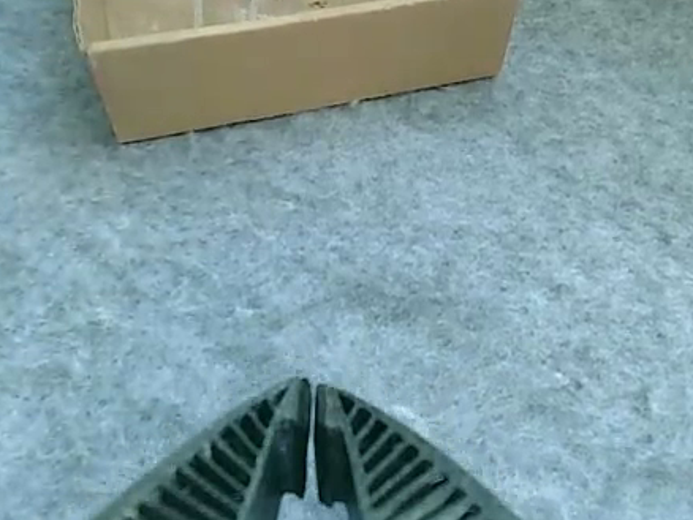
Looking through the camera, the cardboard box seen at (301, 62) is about 24.8 cm away.
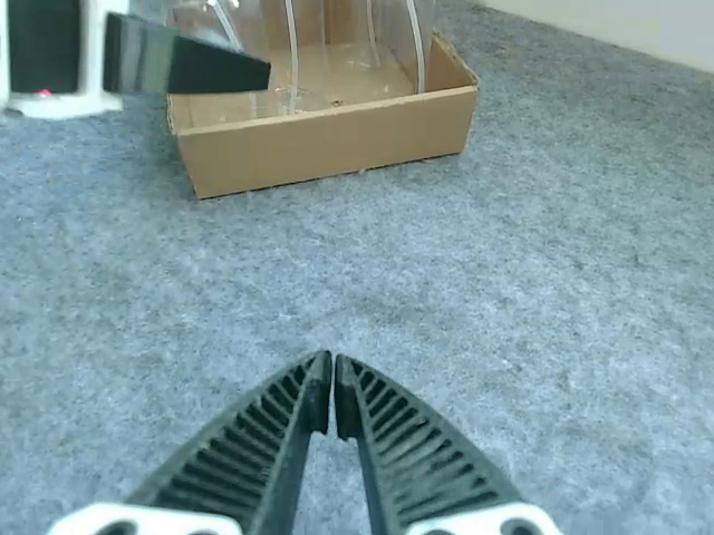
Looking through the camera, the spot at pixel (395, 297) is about 22.0 cm away.
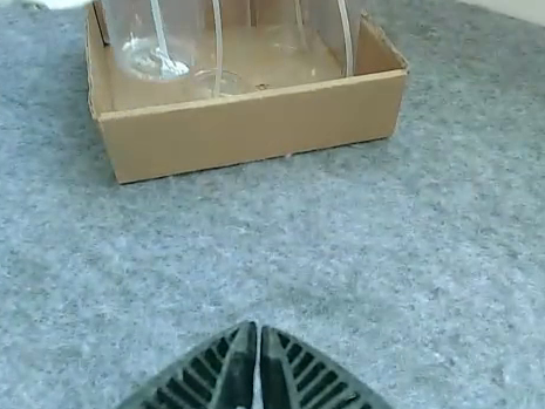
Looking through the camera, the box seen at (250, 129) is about 26.0 cm away.
